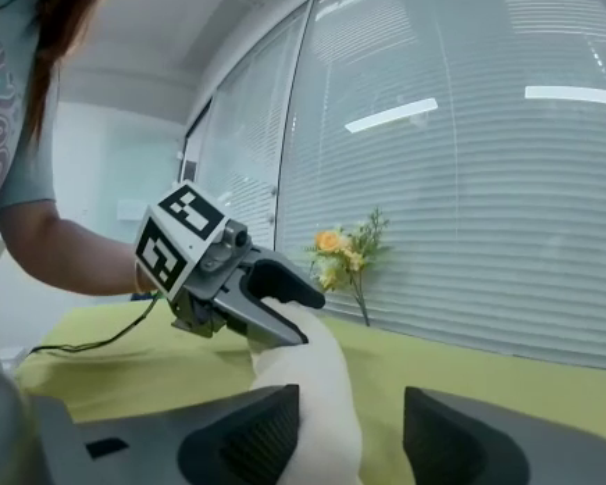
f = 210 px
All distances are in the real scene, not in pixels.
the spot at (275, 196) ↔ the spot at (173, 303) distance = 58 centimeters
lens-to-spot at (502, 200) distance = 27 centimeters
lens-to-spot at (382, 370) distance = 22 centimeters
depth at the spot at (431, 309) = 35 centimeters
